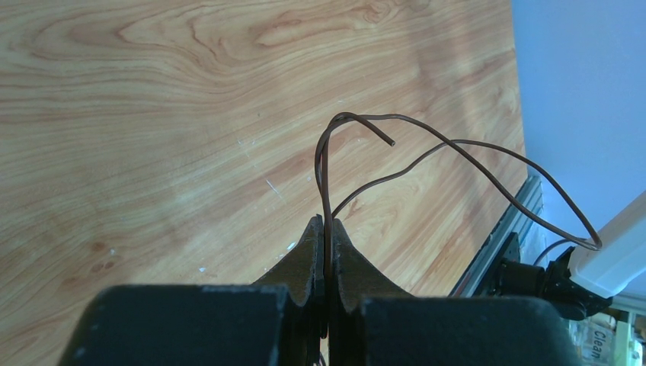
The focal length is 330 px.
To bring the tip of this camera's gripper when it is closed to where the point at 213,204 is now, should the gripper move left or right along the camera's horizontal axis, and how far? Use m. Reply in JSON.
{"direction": "left", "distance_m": 0.072}

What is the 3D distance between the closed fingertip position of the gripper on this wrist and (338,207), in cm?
13.6

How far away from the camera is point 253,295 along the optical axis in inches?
1.33

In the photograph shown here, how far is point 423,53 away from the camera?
0.376 metres

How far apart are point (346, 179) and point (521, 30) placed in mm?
569

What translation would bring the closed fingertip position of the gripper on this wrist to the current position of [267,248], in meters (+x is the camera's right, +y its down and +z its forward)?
(-0.043, 0.027, 0.089)

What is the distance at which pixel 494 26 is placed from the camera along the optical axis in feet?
1.716

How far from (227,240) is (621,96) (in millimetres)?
733

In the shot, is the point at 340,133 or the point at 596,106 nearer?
the point at 340,133

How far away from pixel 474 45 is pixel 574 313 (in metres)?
0.404

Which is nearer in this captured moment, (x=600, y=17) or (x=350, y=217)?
(x=350, y=217)

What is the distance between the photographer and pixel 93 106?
16.3 cm

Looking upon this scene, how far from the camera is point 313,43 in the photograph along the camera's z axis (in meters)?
0.261

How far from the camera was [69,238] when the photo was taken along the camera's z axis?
0.158m

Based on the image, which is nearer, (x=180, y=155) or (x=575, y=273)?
(x=180, y=155)

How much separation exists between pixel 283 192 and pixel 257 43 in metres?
0.106

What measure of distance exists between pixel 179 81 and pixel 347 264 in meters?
0.159

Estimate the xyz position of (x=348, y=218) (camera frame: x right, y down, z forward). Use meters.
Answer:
(0.018, 0.029, 0.299)

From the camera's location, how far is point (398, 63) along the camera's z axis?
1.125 feet

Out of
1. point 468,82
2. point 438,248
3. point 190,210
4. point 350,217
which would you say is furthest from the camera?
point 468,82

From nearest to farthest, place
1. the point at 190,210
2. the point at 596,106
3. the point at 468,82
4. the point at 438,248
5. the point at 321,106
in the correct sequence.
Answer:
the point at 190,210, the point at 321,106, the point at 438,248, the point at 468,82, the point at 596,106

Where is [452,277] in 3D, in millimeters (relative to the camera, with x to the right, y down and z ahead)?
(172, 127, 455)

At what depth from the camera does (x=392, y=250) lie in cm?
34.9

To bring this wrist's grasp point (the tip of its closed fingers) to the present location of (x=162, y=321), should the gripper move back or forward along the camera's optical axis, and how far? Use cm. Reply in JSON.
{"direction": "back", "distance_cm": 11.7}

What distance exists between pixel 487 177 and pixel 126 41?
522 mm

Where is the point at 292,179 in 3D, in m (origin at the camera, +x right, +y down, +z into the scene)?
(-0.028, -0.005, 0.252)

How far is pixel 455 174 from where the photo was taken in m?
0.446
